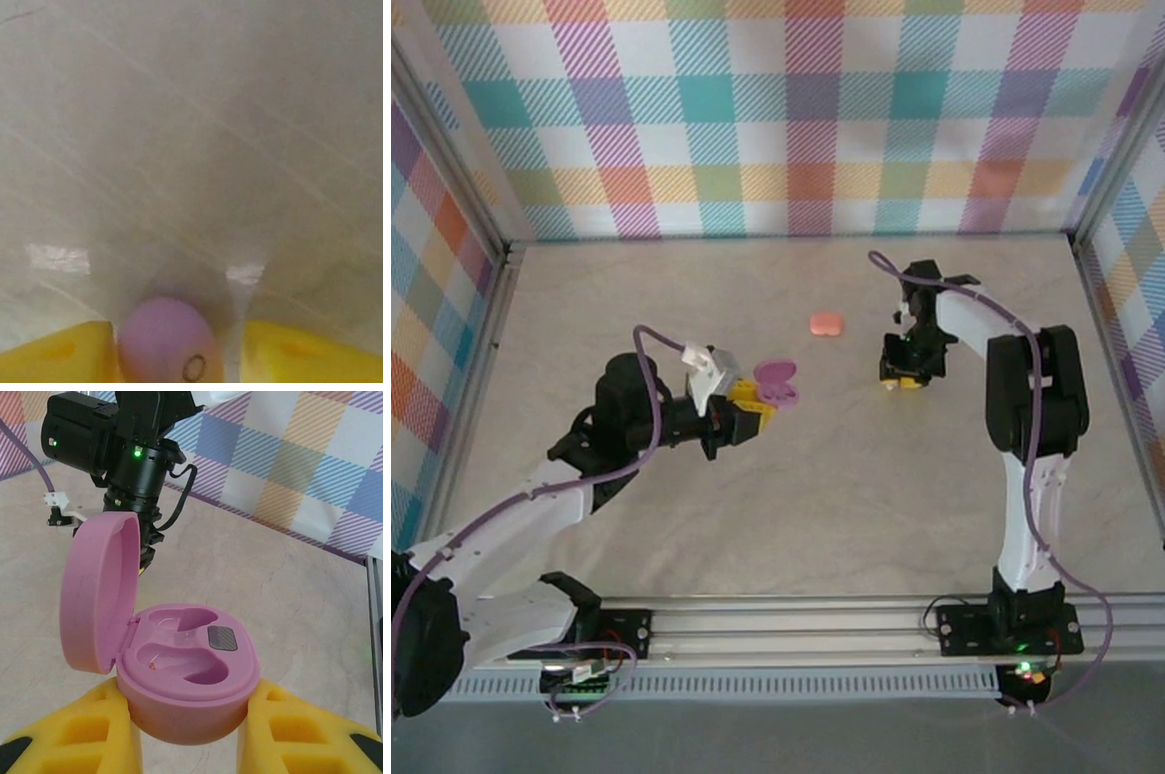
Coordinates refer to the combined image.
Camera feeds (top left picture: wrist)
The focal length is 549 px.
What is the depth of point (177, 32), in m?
0.07
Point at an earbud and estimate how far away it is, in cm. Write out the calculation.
Pixel: (170, 365)
Edges: (119, 362), (221, 362)
Apparent size = 221 - 119 = 102 px
Real size ~ 1.6 cm
Depth = focal length * real size / apparent size = 549 * 1.6 / 102 = 8.6 cm
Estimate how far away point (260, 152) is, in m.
0.08
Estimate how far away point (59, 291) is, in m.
0.10
